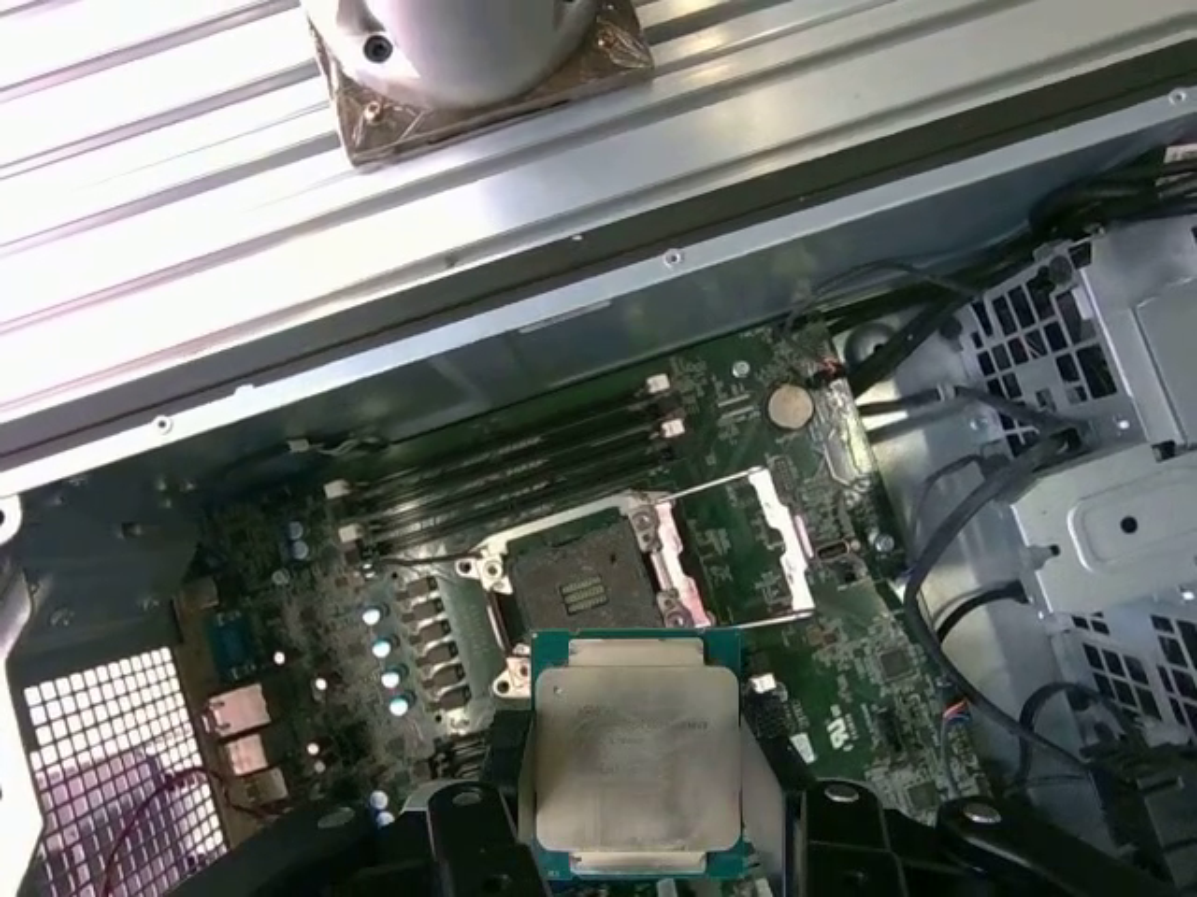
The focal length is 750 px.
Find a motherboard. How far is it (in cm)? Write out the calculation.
Pixel: (696, 486)
Opposite edges: (209, 741), (903, 557)
Apparent size = √((903 − 209)² + (741 − 557)²) = 718 px
Actual size ≈ 30.5 cm
Depth = focal length × actual size / apparent size = 750 × 30.5 / 718 = 31.9 cm
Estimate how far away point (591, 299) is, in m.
0.19
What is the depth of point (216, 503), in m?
0.33
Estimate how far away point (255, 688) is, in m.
0.30
